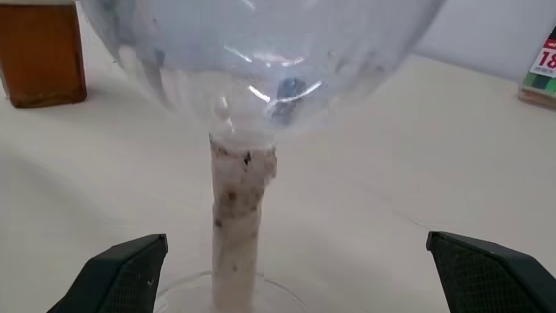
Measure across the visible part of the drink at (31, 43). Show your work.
Physical span ≈ 7.0 cm
Edges: (27, 4), (39, 106)
Span in pixels = √((39 - 27)² + (106 - 4)²) = 103 px
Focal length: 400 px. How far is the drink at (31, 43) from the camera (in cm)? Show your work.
Distance = focal length · physical span / span in pixels = 400 · 7.0 / 103 = 27.2 cm
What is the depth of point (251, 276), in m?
0.118
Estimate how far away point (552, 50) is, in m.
0.411
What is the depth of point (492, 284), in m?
0.075
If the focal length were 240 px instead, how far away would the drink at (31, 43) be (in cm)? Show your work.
Distance = focal length · physical span / span in pixels = 240 · 7.0 / 103 = 16.3 cm
